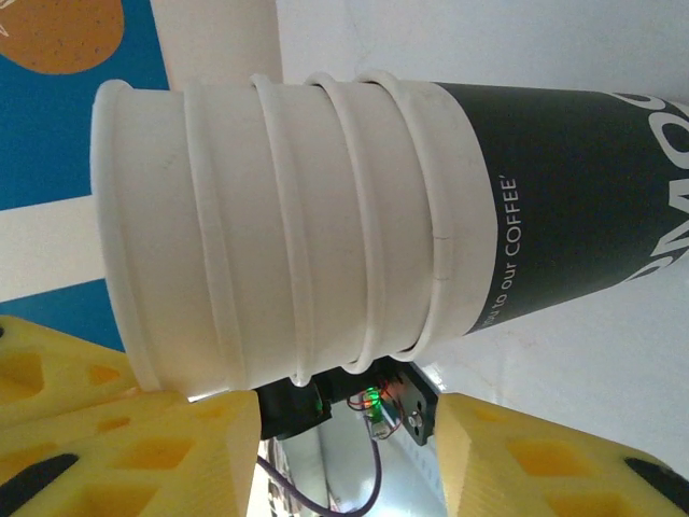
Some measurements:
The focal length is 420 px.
(1) farther from camera: point (318,477) than point (135,207)? Write 1 for yes and 0 for no.
Solution: 1
(2) From where the camera is, is the cup wall seen at (322,204) the more distant one compared to point (69,153)? Write 1 for yes and 0 for no.
Solution: 0
(3) Pick the farther one: point (612,233) or point (494,429).
Solution: Point (612,233)
(4) What distance separates point (174,193) from the camera?
Solution: Approximately 7.9 cm
(5) Could you estimate how far point (528,141) is from the camera?
Solution: Approximately 10.5 cm
